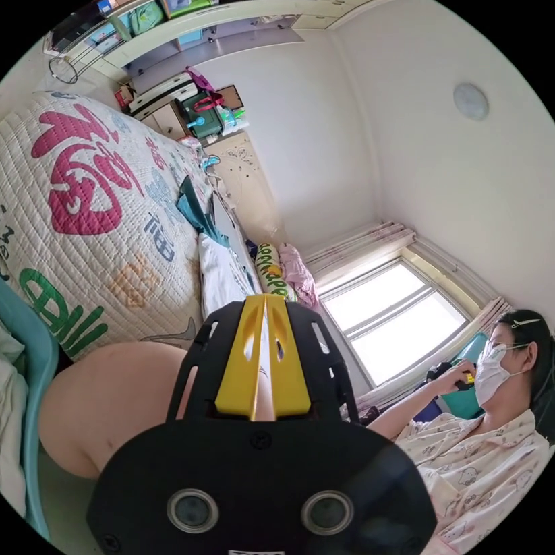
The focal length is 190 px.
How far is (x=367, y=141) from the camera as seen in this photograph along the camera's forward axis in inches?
128.08

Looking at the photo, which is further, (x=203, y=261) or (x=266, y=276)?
(x=266, y=276)

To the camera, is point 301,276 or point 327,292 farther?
point 327,292

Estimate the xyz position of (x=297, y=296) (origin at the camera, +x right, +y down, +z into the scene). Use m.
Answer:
(0.284, 0.267, 2.713)

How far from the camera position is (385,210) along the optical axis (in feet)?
13.413

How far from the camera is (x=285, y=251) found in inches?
129.04

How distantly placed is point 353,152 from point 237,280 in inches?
157.49

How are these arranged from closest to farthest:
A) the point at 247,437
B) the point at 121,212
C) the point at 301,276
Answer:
1. the point at 247,437
2. the point at 121,212
3. the point at 301,276

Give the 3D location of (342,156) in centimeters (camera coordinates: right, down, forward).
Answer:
(134.9, -250.3, 336.6)

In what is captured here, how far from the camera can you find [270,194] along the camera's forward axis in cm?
341.1

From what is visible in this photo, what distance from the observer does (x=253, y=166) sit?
9.954 ft

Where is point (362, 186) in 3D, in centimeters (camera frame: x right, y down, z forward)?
(194.6, -209.0, 385.5)

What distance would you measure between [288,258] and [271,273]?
1.513 ft

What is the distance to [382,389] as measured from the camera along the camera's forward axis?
1718mm

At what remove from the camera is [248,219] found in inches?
137.65

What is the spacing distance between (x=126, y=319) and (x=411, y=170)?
4.183 metres

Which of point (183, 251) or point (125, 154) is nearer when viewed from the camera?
point (125, 154)

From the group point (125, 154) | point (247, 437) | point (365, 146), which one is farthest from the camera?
point (365, 146)

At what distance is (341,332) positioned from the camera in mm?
2671

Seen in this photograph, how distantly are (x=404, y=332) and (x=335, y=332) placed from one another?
1256 millimetres

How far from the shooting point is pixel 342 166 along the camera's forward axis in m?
3.501

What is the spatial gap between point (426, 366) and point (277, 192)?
12.006 ft

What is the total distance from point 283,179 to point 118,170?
3.516 meters
